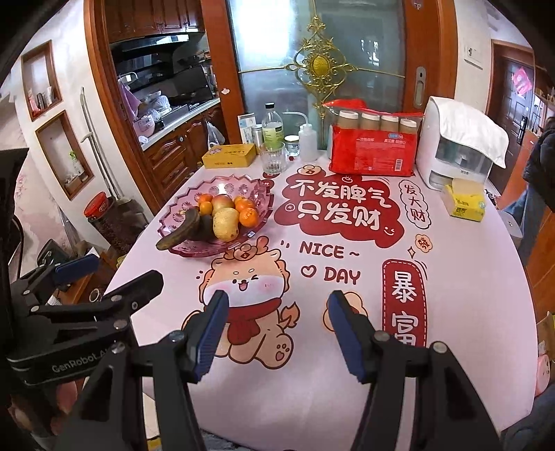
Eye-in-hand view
Pixel (383, 265) sits thirty-nine centimetres from the camera.
From where the picture was taken, pixel (386, 227) is about forty-six centimetres away.
Pixel (340, 97) is at a depth of sixty centimetres.
Going straight from pixel (428, 99) to pixel (383, 265) covers sixty-two centimetres.
